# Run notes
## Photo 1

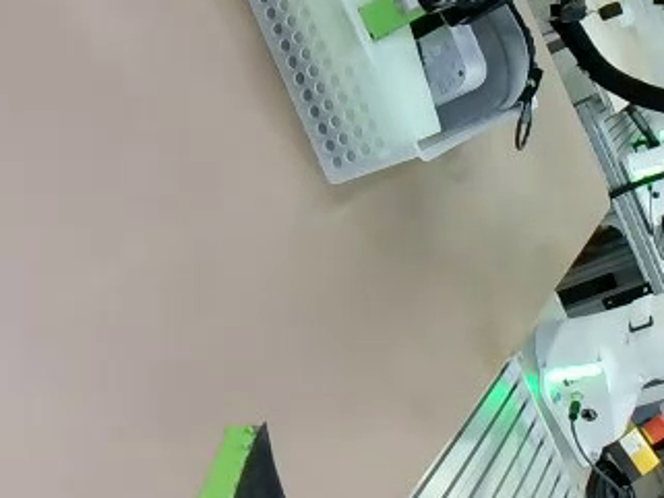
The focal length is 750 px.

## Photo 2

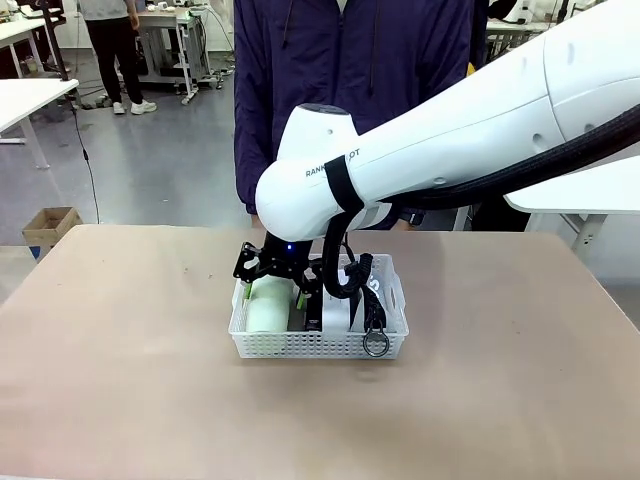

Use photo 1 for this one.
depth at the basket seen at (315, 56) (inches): 18.4
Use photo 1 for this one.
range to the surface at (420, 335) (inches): 20.6
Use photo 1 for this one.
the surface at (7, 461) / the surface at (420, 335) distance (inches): 12.7
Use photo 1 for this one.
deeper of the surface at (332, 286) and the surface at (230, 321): surface at (332, 286)
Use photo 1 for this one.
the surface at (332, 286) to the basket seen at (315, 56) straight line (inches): 5.7
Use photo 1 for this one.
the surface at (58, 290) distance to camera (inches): 12.1
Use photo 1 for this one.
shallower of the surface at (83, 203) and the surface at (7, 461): surface at (7, 461)
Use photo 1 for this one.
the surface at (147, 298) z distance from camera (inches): 13.6
